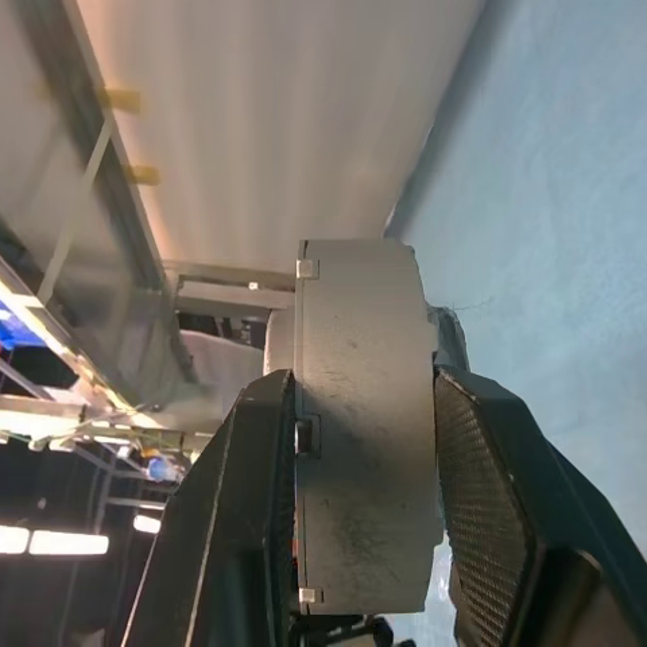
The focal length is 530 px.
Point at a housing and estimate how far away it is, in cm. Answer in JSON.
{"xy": [363, 444], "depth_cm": 9.2}
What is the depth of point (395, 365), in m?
0.095
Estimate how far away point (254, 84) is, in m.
0.631
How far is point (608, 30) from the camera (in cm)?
26.7
